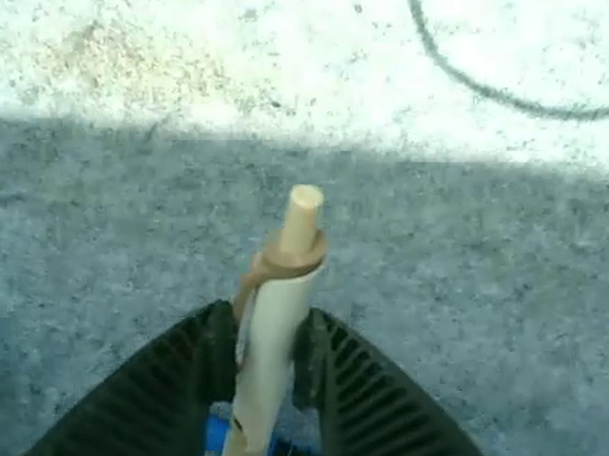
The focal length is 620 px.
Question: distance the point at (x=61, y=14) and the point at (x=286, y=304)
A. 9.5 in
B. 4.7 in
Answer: B.

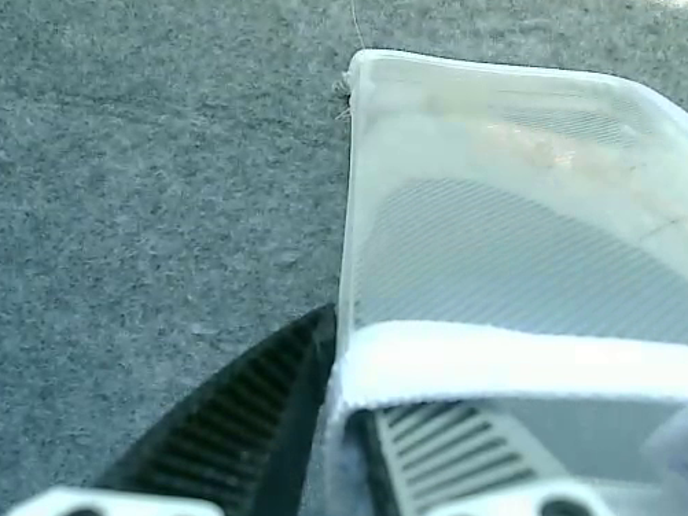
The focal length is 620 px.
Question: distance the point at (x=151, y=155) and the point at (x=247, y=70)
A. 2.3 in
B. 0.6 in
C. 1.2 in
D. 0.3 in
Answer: A.

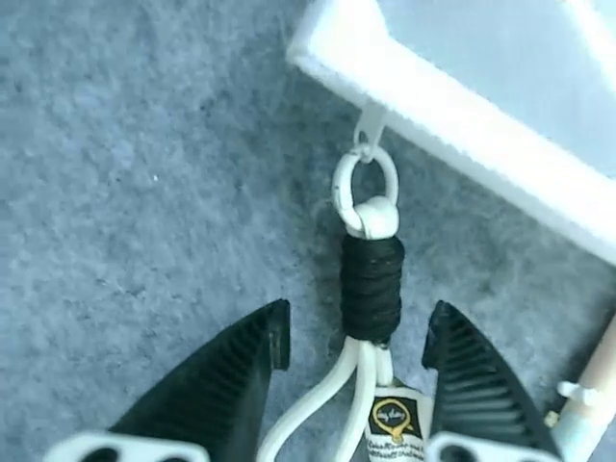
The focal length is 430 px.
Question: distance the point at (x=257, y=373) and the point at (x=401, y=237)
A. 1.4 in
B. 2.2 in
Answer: B.

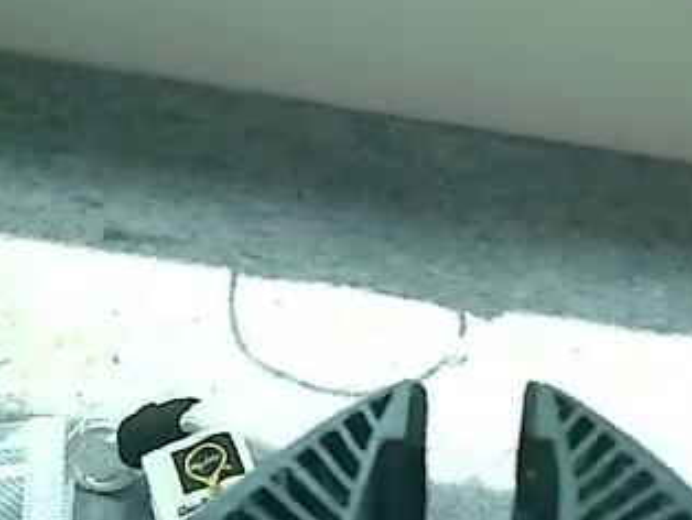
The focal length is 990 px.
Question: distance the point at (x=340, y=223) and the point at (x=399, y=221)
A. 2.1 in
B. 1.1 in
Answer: B.

